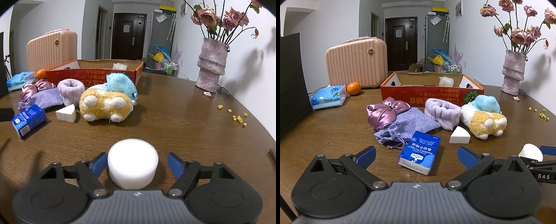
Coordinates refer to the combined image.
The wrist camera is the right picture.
Estimate depth: the white wedge sponge at <459, 136>. Use a full sentence. From the viewpoint of this photo, the white wedge sponge at <459, 136> is 10.1 inches away.
What's the actual width across the blue handkerchief pack at <420, 151>? Use a full sentence. The blue handkerchief pack at <420, 151> is roughly 2.1 inches across.
What depth would a depth sensor at the camera report for the pink suitcase at <356, 62>? Use a full sentence. The range from the camera to the pink suitcase at <356, 62> is 20.0 inches.
